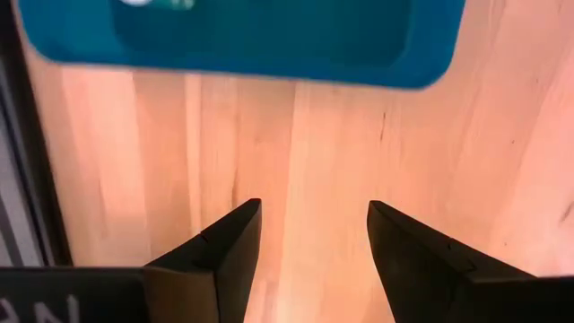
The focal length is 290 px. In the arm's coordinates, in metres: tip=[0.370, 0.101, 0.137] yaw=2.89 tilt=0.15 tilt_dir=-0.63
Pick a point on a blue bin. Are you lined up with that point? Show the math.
Blue bin: pixel (243, 45)
Where the gripper would land: (325, 137)
Error right in the image ≈ -0.067 m
Error up in the image ≈ 0.075 m
Image right, in the arm's axes = (cos(yaw), sin(yaw)) = (cos(2.89), sin(2.89)) = (-0.969, 0.249)
Image up, in the arm's axes = (-sin(yaw), cos(yaw)) = (-0.249, -0.969)
Move = error right × image right + error up × image up = -0.067 × (-0.969, 0.249) + 0.075 × (-0.249, -0.969) = (0.046, -0.089) m
New position = tip + move = (0.370, 0.101) + (0.046, -0.089) = (0.416, 0.012) m
Distance to move = √(0.046² + (-0.089)²) = 0.100 m
Lined up (within 0.02 m)? 0.100 ≥ 0.02, so no
